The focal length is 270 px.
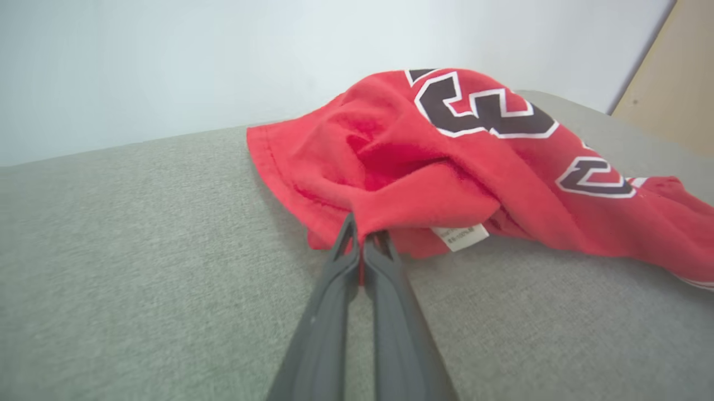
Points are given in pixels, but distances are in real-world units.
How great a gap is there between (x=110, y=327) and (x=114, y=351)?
0.046ft

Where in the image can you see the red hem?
[312, 223]

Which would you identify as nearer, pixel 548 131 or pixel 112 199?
pixel 548 131

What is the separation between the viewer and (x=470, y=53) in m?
0.614

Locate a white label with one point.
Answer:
(460,236)

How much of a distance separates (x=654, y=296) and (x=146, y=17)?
2.012 ft

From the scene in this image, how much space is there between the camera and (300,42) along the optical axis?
453 mm

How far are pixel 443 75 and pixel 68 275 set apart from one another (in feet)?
0.832

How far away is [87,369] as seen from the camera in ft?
0.382

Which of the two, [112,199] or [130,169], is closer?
[112,199]

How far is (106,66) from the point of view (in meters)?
0.360

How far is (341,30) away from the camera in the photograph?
0.471m

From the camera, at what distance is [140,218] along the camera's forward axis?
18.7 centimetres

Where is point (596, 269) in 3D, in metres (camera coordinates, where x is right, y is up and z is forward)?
(0.171, -0.041, 0.187)

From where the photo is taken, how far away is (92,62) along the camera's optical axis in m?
0.350

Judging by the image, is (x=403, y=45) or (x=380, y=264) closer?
(x=380, y=264)

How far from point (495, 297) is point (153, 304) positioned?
0.636ft

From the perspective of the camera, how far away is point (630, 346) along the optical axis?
0.150 meters

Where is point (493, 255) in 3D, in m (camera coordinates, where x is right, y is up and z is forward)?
(0.095, -0.030, 0.187)
